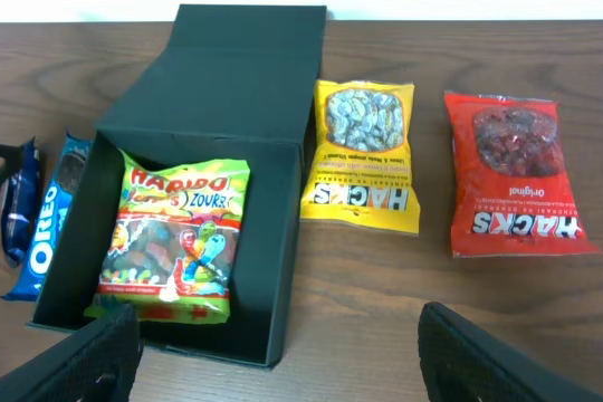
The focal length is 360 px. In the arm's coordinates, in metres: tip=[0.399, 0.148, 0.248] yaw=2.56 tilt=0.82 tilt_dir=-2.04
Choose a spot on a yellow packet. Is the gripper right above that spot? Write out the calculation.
Yellow packet: at (360, 194)
Going straight down, the gripper lands at: (308, 342)
Offset right in the picture ≈ 0.055 m
Offset up in the picture ≈ 0.133 m
Picture right, in the arm's axes = (cos(yaw), sin(yaw)) = (cos(2.56), sin(2.56)) = (-0.836, 0.549)
Picture up, in the arm's axes = (-sin(yaw), cos(yaw)) = (-0.549, -0.836)
Move = offset right × picture right + offset up × picture up = 0.055 × (-0.836, 0.549) + 0.133 × (-0.549, -0.836) = (-0.119, -0.081) m
New position = tip + move = (0.399, 0.148) + (-0.119, -0.081) = (0.280, 0.067) m
Distance to move = √((-0.119)² + (-0.081)²) = 0.144 m
Lined up (within 0.02 m)? 0.144 ≥ 0.02, so no
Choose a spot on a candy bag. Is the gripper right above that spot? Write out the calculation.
Candy bag: at (516, 219)
Going straight down, the gripper lands at: (308, 342)
Offset right in the picture ≈ 0.192 m
Offset up in the picture ≈ 0.102 m
Picture right, in the arm's axes = (cos(yaw), sin(yaw)) = (cos(2.56), sin(2.56)) = (-0.836, 0.549)
Picture up, in the arm's axes = (-sin(yaw), cos(yaw)) = (-0.549, -0.836)
Move = offset right × picture right + offset up × picture up = 0.192 × (-0.836, 0.549) + 0.102 × (-0.549, -0.836) = (-0.217, 0.020) m
New position = tip + move = (0.399, 0.148) + (-0.217, 0.020) = (0.182, 0.168) m
Distance to move = √((-0.217)² + 0.020²) = 0.218 m
Lined up (within 0.02 m)? 0.218 ≥ 0.02, so no
